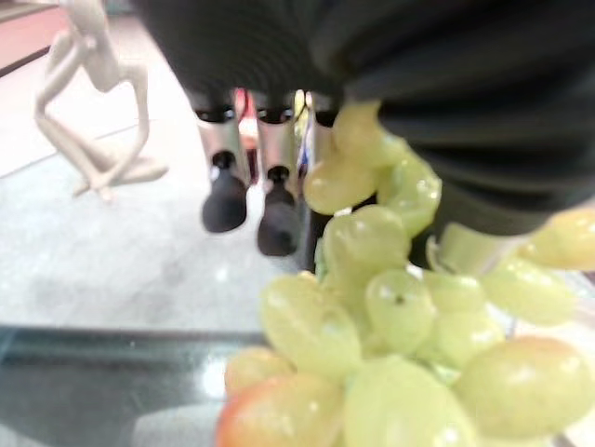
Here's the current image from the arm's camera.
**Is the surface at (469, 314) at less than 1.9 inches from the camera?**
nope

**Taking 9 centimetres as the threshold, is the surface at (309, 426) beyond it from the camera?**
nope

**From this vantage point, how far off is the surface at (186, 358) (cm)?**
23.1 centimetres

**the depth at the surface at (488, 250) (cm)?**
7.0 centimetres

